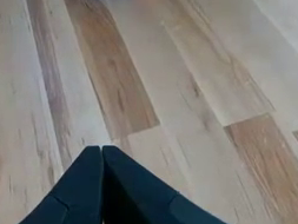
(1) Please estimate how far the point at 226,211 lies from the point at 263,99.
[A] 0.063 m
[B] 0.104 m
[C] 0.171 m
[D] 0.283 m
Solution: B
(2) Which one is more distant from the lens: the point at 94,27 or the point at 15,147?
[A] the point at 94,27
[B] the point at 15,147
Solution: A
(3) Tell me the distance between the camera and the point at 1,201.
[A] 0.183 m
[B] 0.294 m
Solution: B
